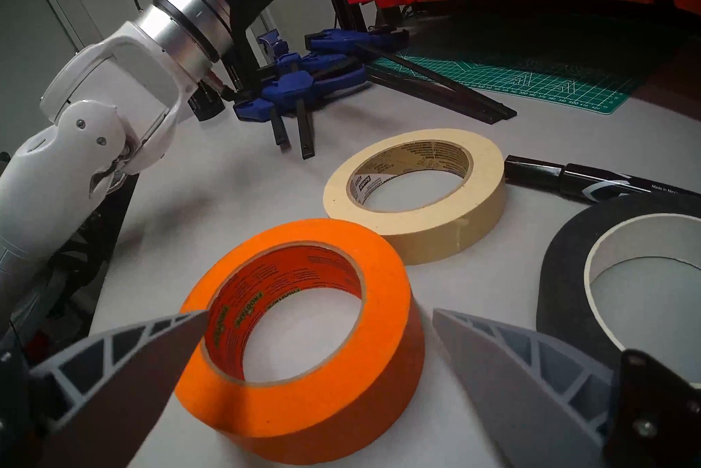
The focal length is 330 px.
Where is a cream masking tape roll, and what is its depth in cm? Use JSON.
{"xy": [433, 231], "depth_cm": 16.6}
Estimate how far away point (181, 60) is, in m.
0.25
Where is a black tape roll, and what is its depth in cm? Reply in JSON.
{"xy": [565, 316], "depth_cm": 10.5}
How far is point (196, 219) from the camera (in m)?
0.33
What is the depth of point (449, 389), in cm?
12.6
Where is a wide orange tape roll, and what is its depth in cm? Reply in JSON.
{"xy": [324, 413], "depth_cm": 10.2}
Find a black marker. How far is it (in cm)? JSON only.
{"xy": [592, 185], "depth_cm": 15.6}
